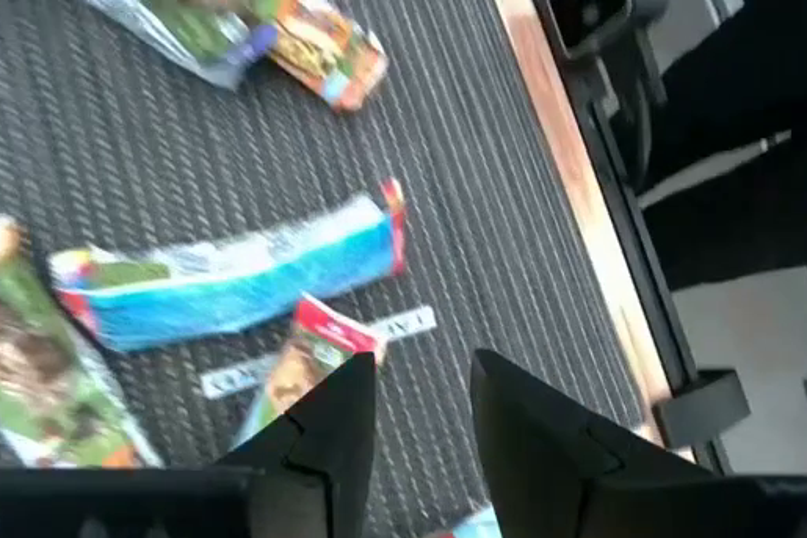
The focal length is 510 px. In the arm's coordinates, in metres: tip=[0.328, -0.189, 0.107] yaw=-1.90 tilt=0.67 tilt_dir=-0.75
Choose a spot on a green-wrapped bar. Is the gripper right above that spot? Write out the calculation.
Green-wrapped bar: pixel (25, 364)
Spot straight below the gripper: (327, 397)
Offset right in the image ≈ -0.103 m
Offset up in the image ≈ 0.008 m
Image right, in the arm's axes = (cos(yaw), sin(yaw)) = (cos(-1.90), sin(-1.90)) = (-0.323, -0.946)
Image up, in the arm's axes = (-sin(yaw), cos(yaw)) = (0.946, -0.323)
Move = offset right × image right + offset up × image up = -0.103 × (-0.323, -0.946) + 0.008 × (0.946, -0.323) = (0.041, 0.095) m
Target = tip + move = (0.328, -0.189) + (0.041, 0.095) = (0.369, -0.094) m
Length of the move = √(0.041² + 0.095²) = 0.103 m
Lined up (within 0.02 m)? 0.103 ≥ 0.02, so no
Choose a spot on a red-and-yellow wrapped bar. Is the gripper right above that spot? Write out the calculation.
Red-and-yellow wrapped bar: pixel (307, 359)
Spot straight below the gripper: (327, 397)
Offset right in the image ≈ -0.013 m
Offset up in the image ≈ 0.013 m
Image right, in the arm's axes = (cos(yaw), sin(yaw)) = (cos(-1.90), sin(-1.90)) = (-0.323, -0.946)
Image up, in the arm's axes = (-sin(yaw), cos(yaw)) = (0.946, -0.323)
Move = offset right × image right + offset up × image up = -0.013 × (-0.323, -0.946) + 0.013 × (0.946, -0.323) = (0.016, 0.008) m
Target = tip + move = (0.328, -0.189) + (0.016, 0.008) = (0.344, -0.181) m
Length of the move = √(0.016² + 0.008²) = 0.018 m
Lined up (within 0.02 m)? 0.018 < 0.02, so yes
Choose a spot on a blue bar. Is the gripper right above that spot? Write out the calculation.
Blue bar: pixel (229, 283)
Spot straight below the gripper: (327, 397)
Offset right in the image ≈ -0.042 m
Offset up in the image ≈ 0.040 m
Image right, in the arm's axes = (cos(yaw), sin(yaw)) = (cos(-1.90), sin(-1.90)) = (-0.323, -0.946)
Image up, in the arm's axes = (-sin(yaw), cos(yaw)) = (0.946, -0.323)
Move = offset right × image right + offset up × image up = -0.042 × (-0.323, -0.946) + 0.040 × (0.946, -0.323) = (0.051, 0.027) m
Target = tip + move = (0.328, -0.189) + (0.051, 0.027) = (0.379, -0.162) m
Length of the move = √(0.051² + 0.027²) = 0.058 m
Lined up (within 0.02 m)? 0.058 ≥ 0.02, so no
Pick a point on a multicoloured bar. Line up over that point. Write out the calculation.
Multicoloured bar: pixel (275, 36)
Spot straight below the gripper: (327, 397)
Offset right in the image ≈ -0.031 m
Offset up in the image ≈ 0.149 m
Image right, in the arm's axes = (cos(yaw), sin(yaw)) = (cos(-1.90), sin(-1.90)) = (-0.323, -0.946)
Image up, in the arm's axes = (-sin(yaw), cos(yaw)) = (0.946, -0.323)
Move = offset right × image right + offset up × image up = -0.031 × (-0.323, -0.946) + 0.149 × (0.946, -0.323) = (0.151, -0.019) m
Target = tip + move = (0.328, -0.189) + (0.151, -0.019) = (0.479, -0.208) m
Length of the move = √(0.151² + (-0.019)²) = 0.152 m
Lined up already (within 0.02 m)? 0.152 ≥ 0.02, so no
